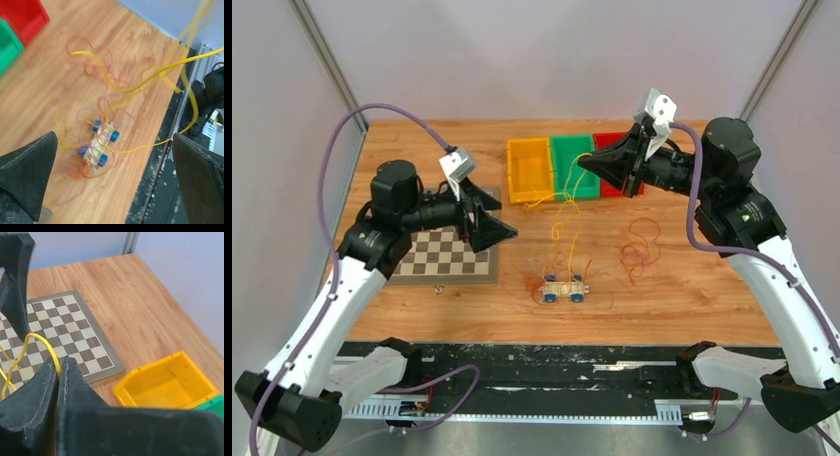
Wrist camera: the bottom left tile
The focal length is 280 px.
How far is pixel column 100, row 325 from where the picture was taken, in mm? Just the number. 727
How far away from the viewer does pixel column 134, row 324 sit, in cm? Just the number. 78.5
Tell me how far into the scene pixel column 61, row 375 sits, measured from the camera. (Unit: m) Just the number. 0.114
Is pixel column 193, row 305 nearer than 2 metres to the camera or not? yes
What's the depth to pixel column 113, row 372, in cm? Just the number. 64.9
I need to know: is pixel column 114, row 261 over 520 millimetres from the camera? yes
